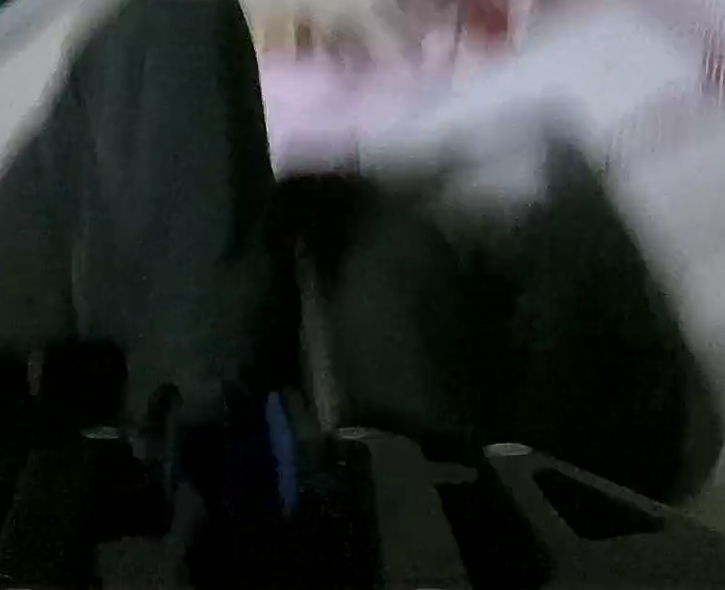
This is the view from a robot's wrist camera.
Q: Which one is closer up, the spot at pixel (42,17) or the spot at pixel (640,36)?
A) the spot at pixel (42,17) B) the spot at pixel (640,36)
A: B
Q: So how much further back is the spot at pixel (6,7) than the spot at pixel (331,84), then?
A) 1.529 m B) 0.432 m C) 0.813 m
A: C
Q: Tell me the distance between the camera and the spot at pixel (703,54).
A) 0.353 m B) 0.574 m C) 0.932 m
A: A
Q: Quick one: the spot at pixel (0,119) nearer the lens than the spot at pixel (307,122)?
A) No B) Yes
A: A
